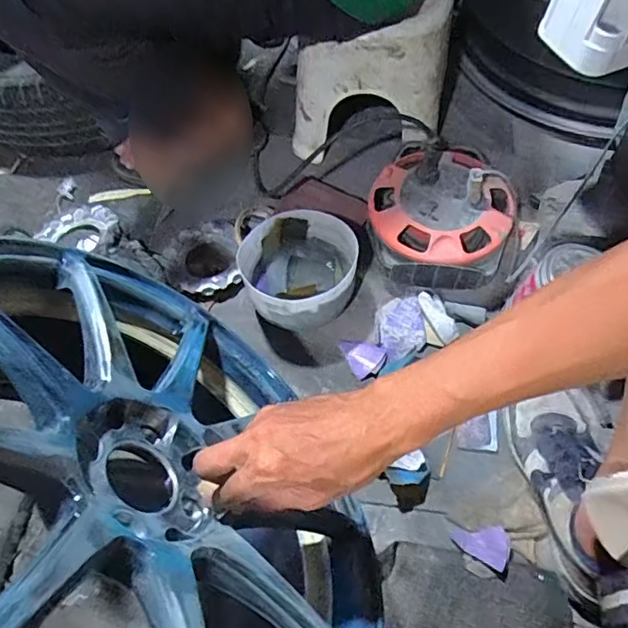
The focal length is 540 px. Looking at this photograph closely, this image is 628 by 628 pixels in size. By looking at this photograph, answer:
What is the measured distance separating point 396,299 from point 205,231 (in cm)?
31.1

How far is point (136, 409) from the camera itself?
17.31 inches

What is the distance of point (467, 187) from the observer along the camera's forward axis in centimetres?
71.8

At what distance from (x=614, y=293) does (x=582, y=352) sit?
3.9 centimetres

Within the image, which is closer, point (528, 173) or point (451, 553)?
point (451, 553)

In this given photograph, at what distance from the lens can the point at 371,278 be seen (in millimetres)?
790

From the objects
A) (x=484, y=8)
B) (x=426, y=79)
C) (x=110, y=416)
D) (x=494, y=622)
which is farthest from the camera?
(x=484, y=8)

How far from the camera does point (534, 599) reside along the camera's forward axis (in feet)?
1.926

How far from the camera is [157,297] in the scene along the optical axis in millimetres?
554

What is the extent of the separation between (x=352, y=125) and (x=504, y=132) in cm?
25.8

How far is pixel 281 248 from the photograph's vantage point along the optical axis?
77.8 cm

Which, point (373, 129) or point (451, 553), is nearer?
point (451, 553)

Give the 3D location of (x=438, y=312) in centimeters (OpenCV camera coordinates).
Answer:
(17.1, -0.2, 74.1)

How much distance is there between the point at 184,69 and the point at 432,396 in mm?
657

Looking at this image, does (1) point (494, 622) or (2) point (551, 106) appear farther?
(2) point (551, 106)

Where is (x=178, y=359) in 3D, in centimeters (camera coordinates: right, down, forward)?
(-12.4, 4.2, 49.5)

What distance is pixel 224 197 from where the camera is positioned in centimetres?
92.6

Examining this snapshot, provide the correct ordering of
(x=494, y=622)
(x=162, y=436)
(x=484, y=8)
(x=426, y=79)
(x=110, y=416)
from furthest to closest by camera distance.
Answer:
1. (x=484, y=8)
2. (x=426, y=79)
3. (x=494, y=622)
4. (x=162, y=436)
5. (x=110, y=416)

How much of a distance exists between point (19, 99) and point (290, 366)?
0.570 meters

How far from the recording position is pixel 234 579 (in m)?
0.375

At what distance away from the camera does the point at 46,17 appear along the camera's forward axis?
1.748 feet

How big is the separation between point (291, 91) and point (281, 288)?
37.0 cm

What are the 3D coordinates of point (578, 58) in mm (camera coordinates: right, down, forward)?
(270, -261, 551)
